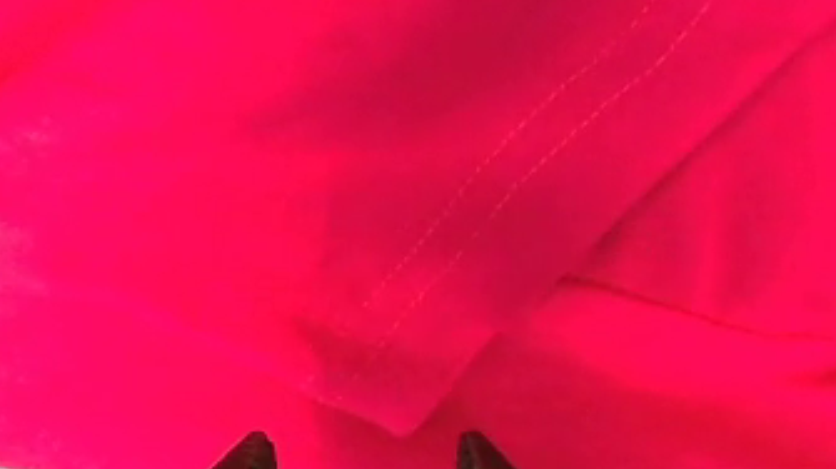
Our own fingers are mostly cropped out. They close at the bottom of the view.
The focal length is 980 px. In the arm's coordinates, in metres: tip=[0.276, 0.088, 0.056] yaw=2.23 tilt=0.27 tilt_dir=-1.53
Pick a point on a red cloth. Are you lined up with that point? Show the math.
Red cloth: pixel (647, 98)
Going straight down, the gripper lands at: (401, 328)
Offset right in the image: about 0.034 m
Offset up in the image: about 0.045 m
Image right, in the arm's axes = (cos(yaw), sin(yaw)) = (cos(2.23), sin(2.23)) = (-0.612, 0.790)
Image up, in the arm's axes = (-sin(yaw), cos(yaw)) = (-0.790, -0.612)
Move = offset right * image right + offset up * image up = 0.034 * (-0.612, 0.790) + 0.045 * (-0.790, -0.612) = (-0.056, -0.001) m
Target = tip + move = (0.276, 0.088) + (-0.056, -0.001) = (0.220, 0.087) m
Length of the move = sqrt((-0.056)^2 + (-0.001)^2) = 0.056 m
Lined up (within 0.02 m)? 0.056 >= 0.02, so no
